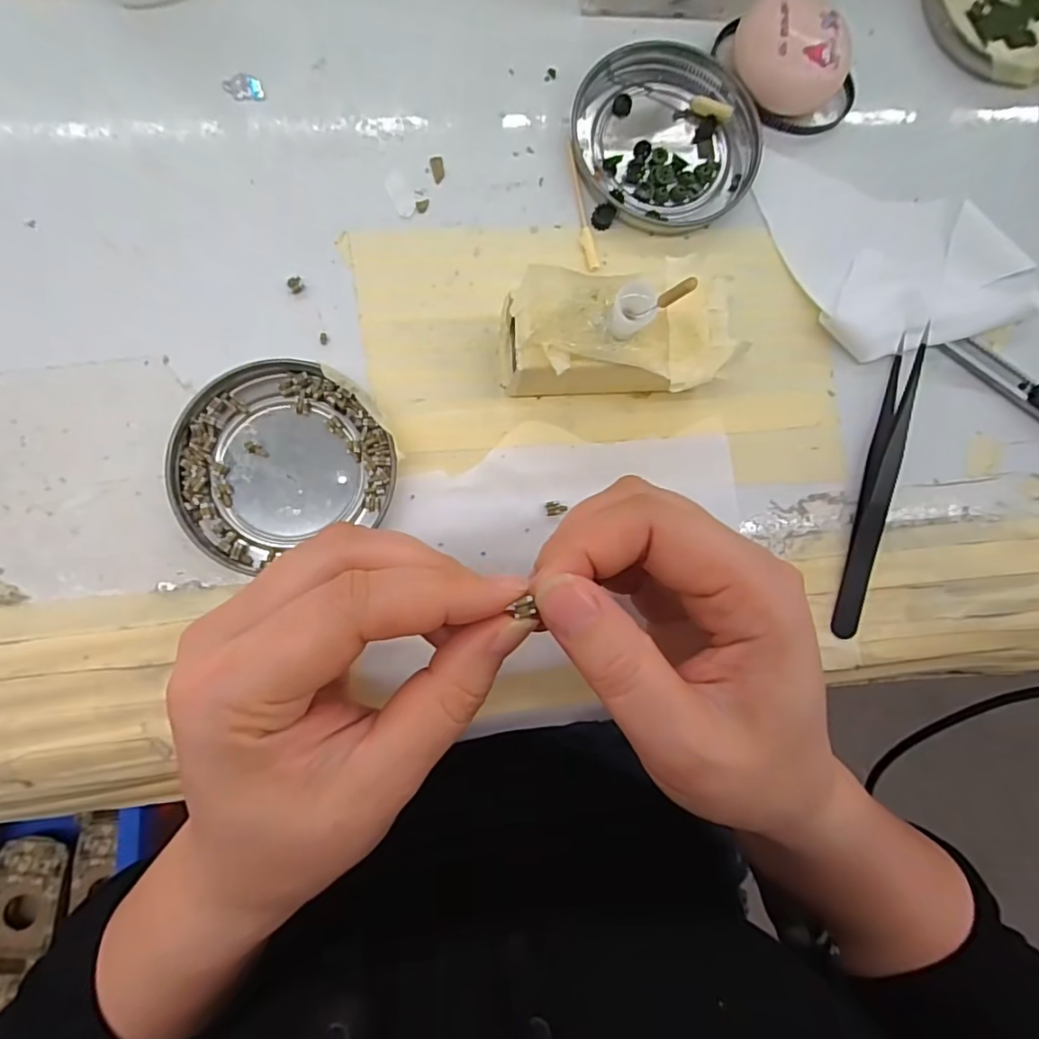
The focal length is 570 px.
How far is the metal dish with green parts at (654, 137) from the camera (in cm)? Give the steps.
Edge pixels: (666, 40), (666, 235)
True size across the line of sight ~ 8.2 cm
Size in pixels = 235 - 40 = 195 px
Depth = focal length * true size / size in pixels = 570 * 8.2 / 195 = 24.0 cm
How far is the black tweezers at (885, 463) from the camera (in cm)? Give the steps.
Edge pixels: (921, 331), (838, 638)
True size across the line of sight ~ 13.0 cm
Size in pixels = sqrt((921 - 838)**2 + (638 - 331)**2) = 318 px
Depth = focal length * true size / size in pixels = 570 * 13.0 / 318 = 23.3 cm
